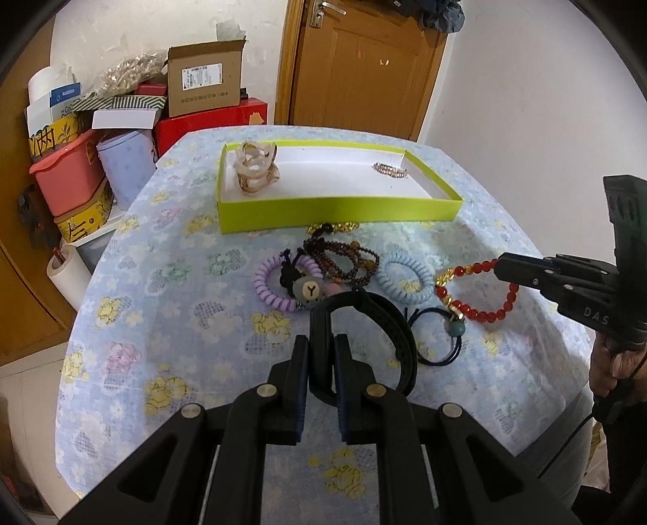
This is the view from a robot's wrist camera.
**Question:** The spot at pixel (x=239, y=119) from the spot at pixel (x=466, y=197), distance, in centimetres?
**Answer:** about 74.1 cm

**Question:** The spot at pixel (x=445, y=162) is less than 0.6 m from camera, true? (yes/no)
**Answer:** yes

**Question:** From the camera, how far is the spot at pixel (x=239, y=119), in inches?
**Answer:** about 27.2 in

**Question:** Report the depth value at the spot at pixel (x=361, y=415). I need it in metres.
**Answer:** about 0.070 m

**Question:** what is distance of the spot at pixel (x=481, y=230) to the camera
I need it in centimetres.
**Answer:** about 28.5 cm

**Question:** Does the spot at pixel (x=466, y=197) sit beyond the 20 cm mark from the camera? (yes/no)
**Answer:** yes

